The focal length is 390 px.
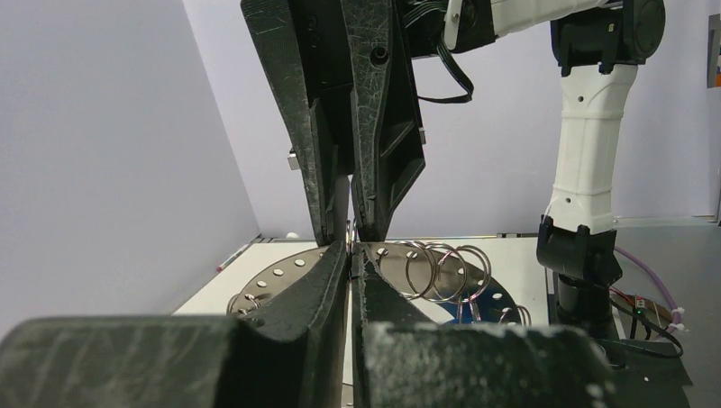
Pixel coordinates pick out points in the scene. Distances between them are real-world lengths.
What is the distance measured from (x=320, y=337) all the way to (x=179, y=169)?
0.910 meters

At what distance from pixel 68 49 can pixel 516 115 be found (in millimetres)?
814

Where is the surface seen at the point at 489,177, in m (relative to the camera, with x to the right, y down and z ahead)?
(0.273, -0.055, 0.818)

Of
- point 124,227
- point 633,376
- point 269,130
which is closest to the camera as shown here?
point 633,376

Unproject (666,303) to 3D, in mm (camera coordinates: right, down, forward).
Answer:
(426, 139, 531)

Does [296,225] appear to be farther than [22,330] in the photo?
Yes

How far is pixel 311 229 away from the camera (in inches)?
41.41

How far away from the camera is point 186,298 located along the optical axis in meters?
0.888

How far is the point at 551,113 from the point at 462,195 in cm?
24.0

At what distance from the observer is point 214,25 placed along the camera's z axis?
35.40 inches

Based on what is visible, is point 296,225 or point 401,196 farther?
point 296,225

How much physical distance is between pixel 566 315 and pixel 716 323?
6.82 inches

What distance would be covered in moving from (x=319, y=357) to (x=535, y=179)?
0.808 m

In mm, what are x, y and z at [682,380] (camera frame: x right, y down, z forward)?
(355, 195, 420)

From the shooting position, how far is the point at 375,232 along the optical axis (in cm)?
15.0

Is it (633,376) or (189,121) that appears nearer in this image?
(633,376)

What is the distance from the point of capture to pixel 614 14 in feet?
1.260

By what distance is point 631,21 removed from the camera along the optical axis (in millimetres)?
373

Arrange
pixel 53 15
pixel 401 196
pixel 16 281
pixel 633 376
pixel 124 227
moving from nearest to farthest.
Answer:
pixel 401 196, pixel 633 376, pixel 16 281, pixel 53 15, pixel 124 227

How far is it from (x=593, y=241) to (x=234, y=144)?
0.856 m

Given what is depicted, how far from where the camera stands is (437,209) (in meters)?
0.891

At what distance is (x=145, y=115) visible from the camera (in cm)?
80.3

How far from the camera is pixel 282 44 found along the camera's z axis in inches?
6.82
